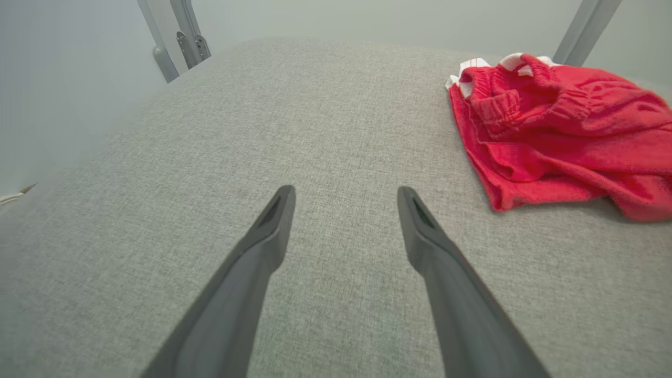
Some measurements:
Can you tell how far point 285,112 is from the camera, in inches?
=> Somewhere near 9.3 inches.
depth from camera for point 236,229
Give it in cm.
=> Roughly 15.8 centimeters from the viewpoint.
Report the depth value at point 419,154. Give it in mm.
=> Depth: 194 millimeters.
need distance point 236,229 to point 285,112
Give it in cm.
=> They're about 12.3 centimeters apart.
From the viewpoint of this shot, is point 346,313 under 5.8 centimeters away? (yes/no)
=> No.
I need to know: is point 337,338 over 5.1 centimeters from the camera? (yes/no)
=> Yes.
